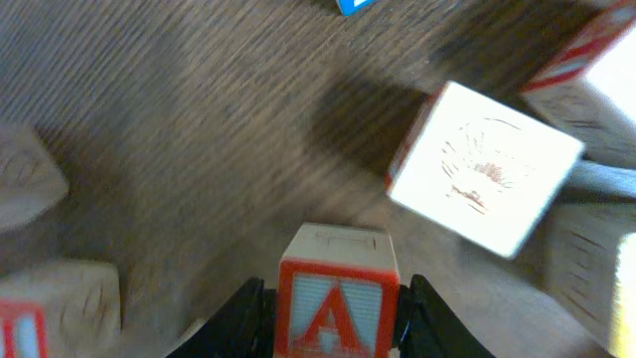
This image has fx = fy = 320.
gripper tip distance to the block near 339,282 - 3.4 centimeters
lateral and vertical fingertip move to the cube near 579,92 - right by 5.8 centimeters, up by 5.9 centimeters
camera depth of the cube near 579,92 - 6.9 centimeters
